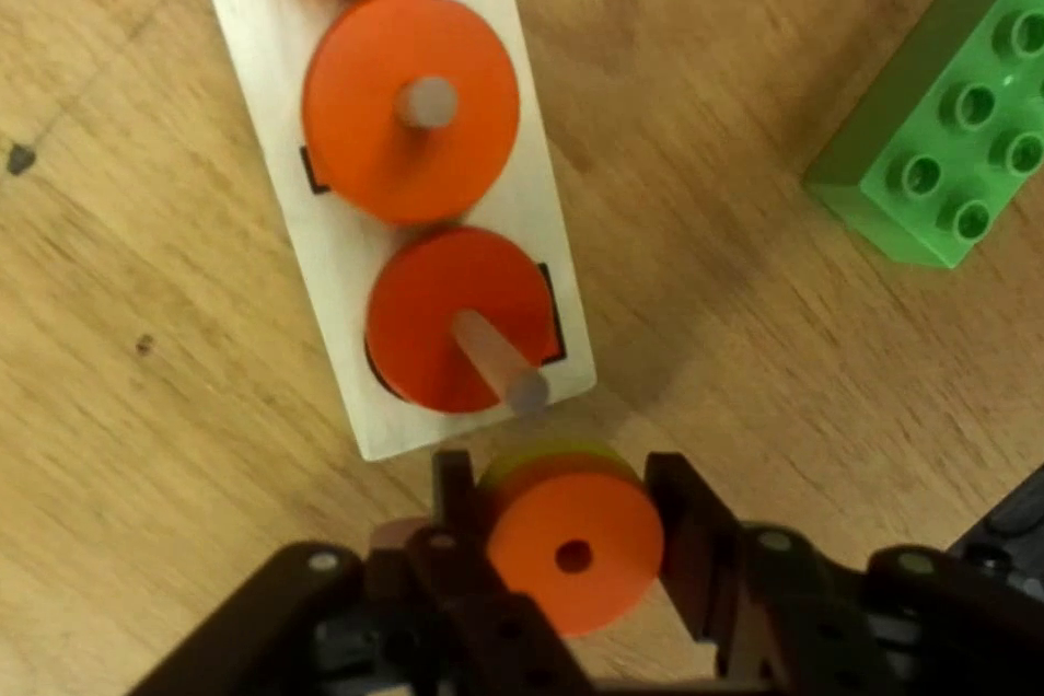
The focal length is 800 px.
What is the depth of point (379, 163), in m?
0.13
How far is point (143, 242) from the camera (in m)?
0.16
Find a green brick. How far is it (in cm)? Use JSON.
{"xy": [939, 154], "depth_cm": 16.3}
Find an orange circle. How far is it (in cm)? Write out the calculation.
Location: (589, 592)
Edges: (525, 453), (622, 616)
Span in pixels = √((622 - 525)² + (616 - 453)²) = 190 px
Real span ≈ 3.8 cm
Depth = focal length × real span / span in pixels = 800 × 3.8 / 190 = 16.0 cm
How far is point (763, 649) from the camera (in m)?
0.10
